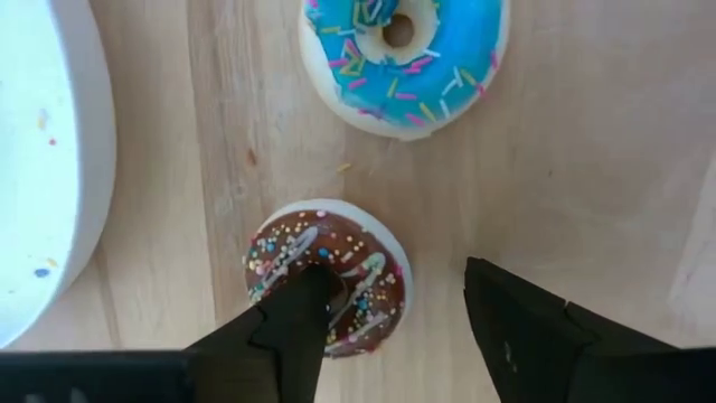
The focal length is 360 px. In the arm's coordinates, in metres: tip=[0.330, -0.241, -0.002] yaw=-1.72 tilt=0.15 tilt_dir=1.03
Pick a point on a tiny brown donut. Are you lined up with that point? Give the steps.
Tiny brown donut: pixel (349, 260)
Where the gripper would land: (394, 268)
Offset right in the picture ≈ -0.011 m
Offset up in the picture ≈ 0.011 m
Picture right, in the arm's axes = (cos(yaw), sin(yaw)) = (cos(-1.72), sin(-1.72)) = (-0.149, -0.989)
Picture up, in the arm's axes = (-sin(yaw), cos(yaw)) = (0.989, -0.149)
Move = offset right * picture right + offset up * picture up = -0.011 * (-0.149, -0.989) + 0.011 * (0.989, -0.149) = (0.013, 0.009) m
Goal = tip + move = (0.330, -0.241) + (0.013, 0.009) = (0.343, -0.232) m
Distance to move = sqrt(0.013^2 + 0.009^2) = 0.016 m
Lined up (within 0.02 m)? 0.016 < 0.02, so yes
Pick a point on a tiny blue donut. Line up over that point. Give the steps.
Tiny blue donut: pixel (449, 56)
Where the gripper would land: (394, 268)
Offset right in the picture ≈ 0.011 m
Offset up in the picture ≈ 0.058 m
Picture right, in the arm's axes = (cos(yaw), sin(yaw)) = (cos(-1.72), sin(-1.72)) = (-0.149, -0.989)
Picture up, in the arm's axes = (-sin(yaw), cos(yaw)) = (0.989, -0.149)
Move = offset right * picture right + offset up * picture up = 0.011 * (-0.149, -0.989) + 0.058 * (0.989, -0.149) = (0.056, -0.020) m
Goal = tip + move = (0.330, -0.241) + (0.056, -0.020) = (0.386, -0.261) m
Distance to move = sqrt(0.056^2 + (-0.020)^2) = 0.059 m
Lined up already (within 0.02 m)? 0.059 >= 0.02, so no
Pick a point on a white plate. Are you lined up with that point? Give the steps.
White plate: pixel (46, 168)
Where the gripper would land: (394, 268)
Offset right in the picture ≈ -0.123 m
Offset up in the picture ≈ 0.027 m
Picture right, in the arm's axes = (cos(yaw), sin(yaw)) = (cos(-1.72), sin(-1.72)) = (-0.149, -0.989)
Picture up, in the arm's axes = (-sin(yaw), cos(yaw)) = (0.989, -0.149)
Move = offset right * picture right + offset up * picture up = -0.123 * (-0.149, -0.989) + 0.027 * (0.989, -0.149) = (0.045, 0.118) m
Goal = tip + move = (0.330, -0.241) + (0.045, 0.118) = (0.375, -0.123) m
Distance to move = sqrt(0.045^2 + 0.118^2) = 0.126 m
Lined up (within 0.02 m)? 0.126 >= 0.02, so no
